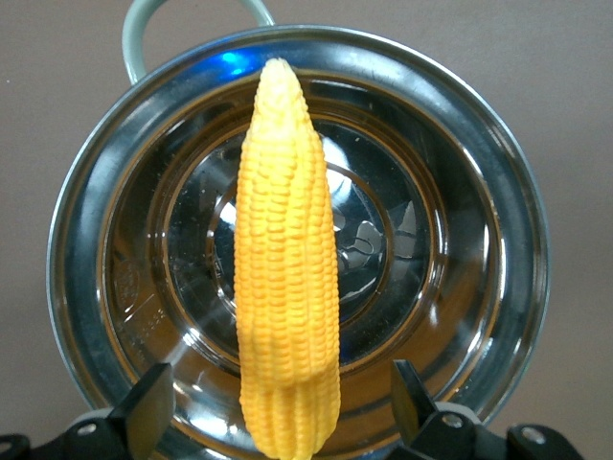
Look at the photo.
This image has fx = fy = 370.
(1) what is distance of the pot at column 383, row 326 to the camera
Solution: 11.4 in
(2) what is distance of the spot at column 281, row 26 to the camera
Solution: 6.2 in
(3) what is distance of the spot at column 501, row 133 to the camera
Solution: 6.4 in
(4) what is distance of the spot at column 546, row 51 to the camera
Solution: 11.4 in
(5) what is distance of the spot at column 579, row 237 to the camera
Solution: 12.4 in
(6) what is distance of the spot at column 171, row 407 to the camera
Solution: 5.7 in
